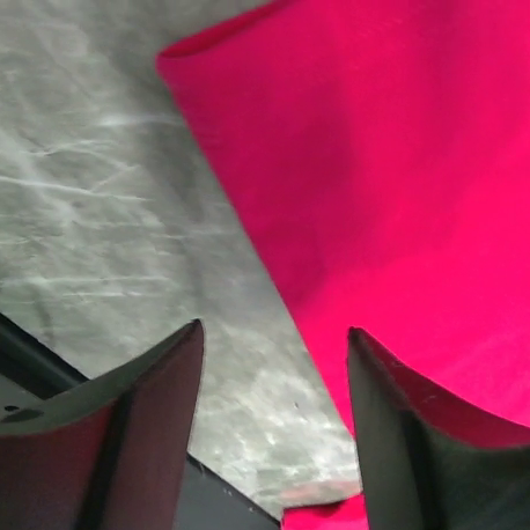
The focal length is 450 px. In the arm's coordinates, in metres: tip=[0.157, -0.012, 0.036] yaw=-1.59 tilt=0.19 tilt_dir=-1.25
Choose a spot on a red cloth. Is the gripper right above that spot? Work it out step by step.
Red cloth: pixel (439, 168)
Spot straight below the gripper: (261, 262)
Gap right in the image ≈ 0.060 m
Gap up in the image ≈ 0.038 m
Image right, in the arm's axes = (cos(yaw), sin(yaw)) = (cos(-1.59), sin(-1.59)) = (-0.019, -1.000)
Image up, in the arm's axes = (-sin(yaw), cos(yaw)) = (1.000, -0.019)
Move = gap right × image right + gap up × image up = 0.060 × (-0.019, -1.000) + 0.038 × (1.000, -0.019) = (0.037, -0.061) m
Goal = tip + move = (0.157, -0.012) + (0.037, -0.061) = (0.194, -0.073) m
Length of the move = √(0.037² + (-0.061)²) = 0.071 m
Lined up (within 0.02 m)? 0.071 ≥ 0.02, so no
